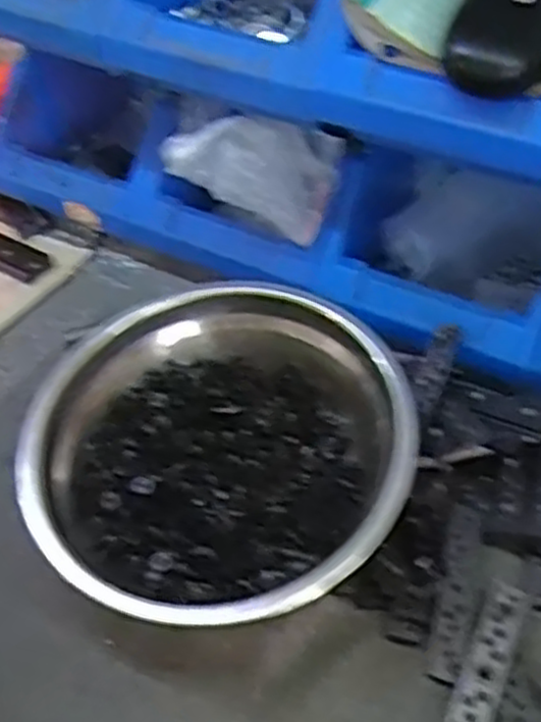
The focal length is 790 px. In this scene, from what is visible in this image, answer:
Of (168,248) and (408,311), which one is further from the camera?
(168,248)

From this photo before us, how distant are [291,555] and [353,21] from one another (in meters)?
0.282

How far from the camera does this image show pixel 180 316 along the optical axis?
1.528ft

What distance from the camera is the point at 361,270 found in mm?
517

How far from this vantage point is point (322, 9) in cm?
43.1

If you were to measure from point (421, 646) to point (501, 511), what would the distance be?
0.272ft

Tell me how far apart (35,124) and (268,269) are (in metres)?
0.301

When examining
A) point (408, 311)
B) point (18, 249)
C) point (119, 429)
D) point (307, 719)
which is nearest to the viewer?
point (307, 719)

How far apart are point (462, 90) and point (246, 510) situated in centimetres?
25.0

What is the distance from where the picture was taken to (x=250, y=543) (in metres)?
0.419

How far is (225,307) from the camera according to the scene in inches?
18.23

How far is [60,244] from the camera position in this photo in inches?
25.22

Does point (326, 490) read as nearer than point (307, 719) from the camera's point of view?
No

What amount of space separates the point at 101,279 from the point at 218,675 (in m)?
0.327

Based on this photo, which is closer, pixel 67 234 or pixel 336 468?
pixel 336 468

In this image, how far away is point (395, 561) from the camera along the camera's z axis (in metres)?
0.412

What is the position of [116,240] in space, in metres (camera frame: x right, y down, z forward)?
(-0.123, -0.097, 0.634)

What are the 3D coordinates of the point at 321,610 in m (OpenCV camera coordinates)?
(0.026, 0.124, 0.409)

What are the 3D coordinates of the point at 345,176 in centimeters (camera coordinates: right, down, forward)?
(5.1, -12.4, 52.5)

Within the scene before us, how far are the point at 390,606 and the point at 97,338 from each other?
0.213m

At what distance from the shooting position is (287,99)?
0.454 meters

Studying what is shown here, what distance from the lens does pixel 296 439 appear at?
46.0 centimetres

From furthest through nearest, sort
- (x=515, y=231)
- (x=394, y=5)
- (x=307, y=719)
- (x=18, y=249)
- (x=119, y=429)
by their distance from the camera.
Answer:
(x=18, y=249), (x=515, y=231), (x=119, y=429), (x=394, y=5), (x=307, y=719)
